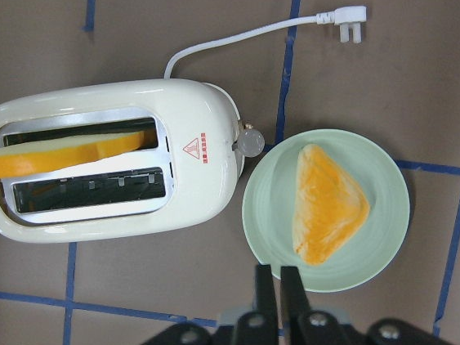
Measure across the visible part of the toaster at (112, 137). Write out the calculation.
Real span ≈ 12.6 cm
Opposite edges: (107, 84), (124, 235)
Span in the image = √((124 − 107)² + (235 − 84)²) = 152 px
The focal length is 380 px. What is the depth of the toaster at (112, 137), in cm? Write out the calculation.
Distance from the camera = focal length × real span / span in the image = 380 × 12.6 / 152 = 31.5 cm
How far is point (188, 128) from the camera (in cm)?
30.5
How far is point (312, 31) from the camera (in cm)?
44.4
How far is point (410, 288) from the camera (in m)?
0.480
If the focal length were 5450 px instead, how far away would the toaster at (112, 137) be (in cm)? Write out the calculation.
Distance from the camera = focal length × real span / span in the image = 5450 × 12.6 / 152 = 451.8 cm
